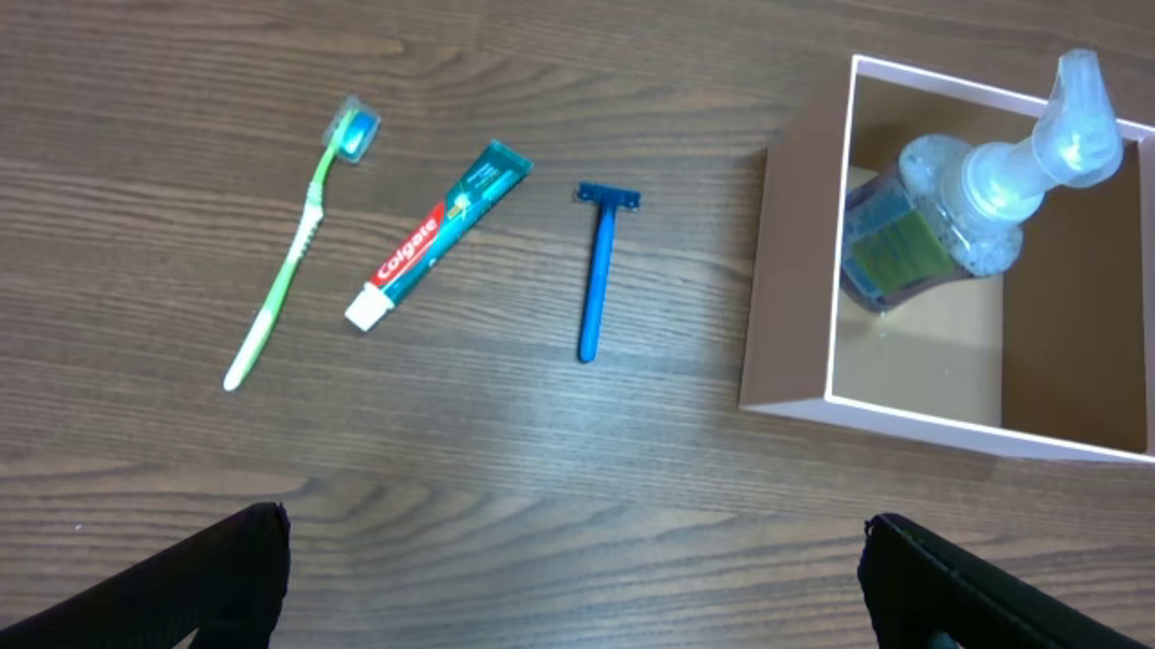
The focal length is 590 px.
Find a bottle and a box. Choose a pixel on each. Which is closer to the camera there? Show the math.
Bottle: at (932, 233), depth ≈ 29.9 cm
Box: at (1000, 368), depth ≈ 39.8 cm
Compare the depths: 29.9 < 39.8
Closer: bottle
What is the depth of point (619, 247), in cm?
37.8
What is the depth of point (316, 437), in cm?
33.3
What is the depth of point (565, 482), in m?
0.347
